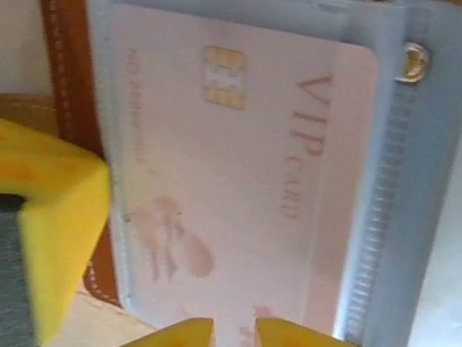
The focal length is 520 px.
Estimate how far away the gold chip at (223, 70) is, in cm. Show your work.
Real span ≈ 1.1 cm
Endpoints: (222, 106), (225, 47)
Span in the image = √((225 − 222)² + (106 − 47)²) = 59 px
Depth = focal length × real span / span in the image = 520 × 1.1 / 59 = 9.7 cm
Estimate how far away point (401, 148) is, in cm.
9.1
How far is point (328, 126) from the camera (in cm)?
9.2
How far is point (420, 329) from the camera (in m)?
0.105
